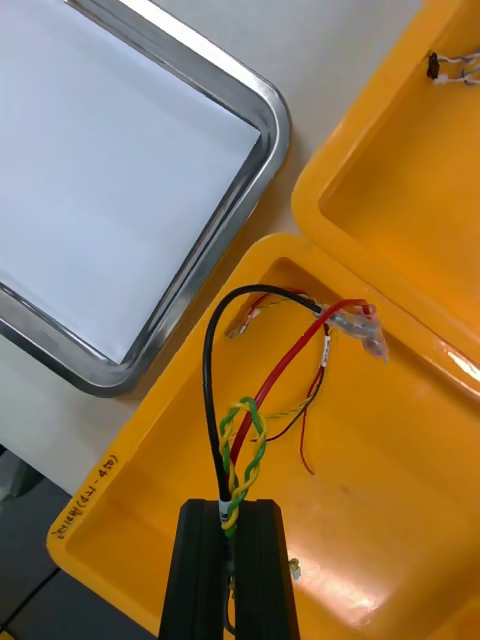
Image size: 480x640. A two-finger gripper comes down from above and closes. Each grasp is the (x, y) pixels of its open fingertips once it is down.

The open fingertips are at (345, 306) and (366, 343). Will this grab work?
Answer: No

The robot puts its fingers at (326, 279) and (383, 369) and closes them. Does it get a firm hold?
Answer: Yes

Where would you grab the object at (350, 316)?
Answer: [[342, 368], [365, 272]]

